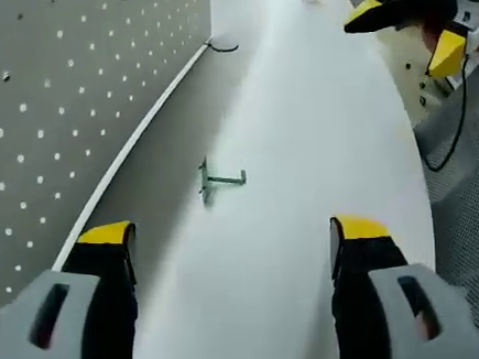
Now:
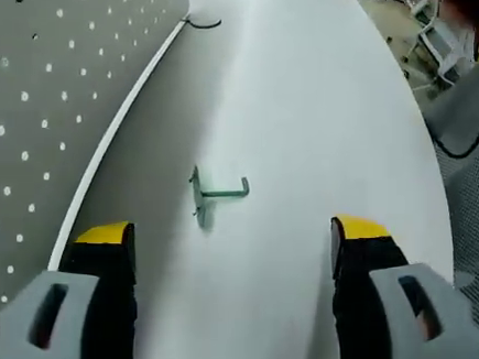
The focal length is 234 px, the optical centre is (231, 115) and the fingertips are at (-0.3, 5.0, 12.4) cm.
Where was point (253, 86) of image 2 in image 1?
[261, 101]
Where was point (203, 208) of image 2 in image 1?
[207, 189]
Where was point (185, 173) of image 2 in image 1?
[196, 164]
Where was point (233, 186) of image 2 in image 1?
[234, 175]
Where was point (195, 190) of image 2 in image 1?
[203, 175]
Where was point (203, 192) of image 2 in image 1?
[209, 176]
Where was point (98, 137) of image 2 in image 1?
[116, 148]
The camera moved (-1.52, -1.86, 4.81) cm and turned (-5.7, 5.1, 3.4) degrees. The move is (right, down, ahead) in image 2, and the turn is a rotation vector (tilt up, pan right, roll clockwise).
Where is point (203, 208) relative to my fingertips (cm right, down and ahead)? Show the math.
Match in image 1: (207, 189)
Lens distortion: too large to triangulate
Depth ≈ 15.9 cm
Right of the camera ≈ -2.0 cm
Down from the camera ≈ 6.8 cm
From the fingertips = (right, down, depth) − fingertips = (-2.0, 6.8, 15.9) − (-0.3, 5.0, 12.4) = (-1.7, 1.8, 3.5) cm
Between the fingers? no
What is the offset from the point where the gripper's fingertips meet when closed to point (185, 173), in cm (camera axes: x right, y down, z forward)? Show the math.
Match in image 1: (196, 164)
Lens distortion: small
Corrected for the turn = (196, 164) rotated by (5.7, -5.1, -3.4) degrees = (177, 143)
Shift in y = 143 − 173 = -30 px
Pixels from centre = 143 − 115 = 28 px
Depth = (focal length × move down − pixels from centre × move ahead) ÷ shift = (234 × (-1.86) − 28 × 4.81) ÷ (-30) = (-435.24 − 134.68) ÷ (-30) = -569.92 ÷ (-30) = 19.0 cm
Right of the camera ≈ -3.9 cm
Down from the camera ≈ 4.9 cm
From the fingertips = (right, down, depth) − fingertips = (-3.9, 4.9, 19.0) − (-0.3, 5.0, 12.4) = (-3.6, -0.1, 6.6) cm
Between the fingers? no
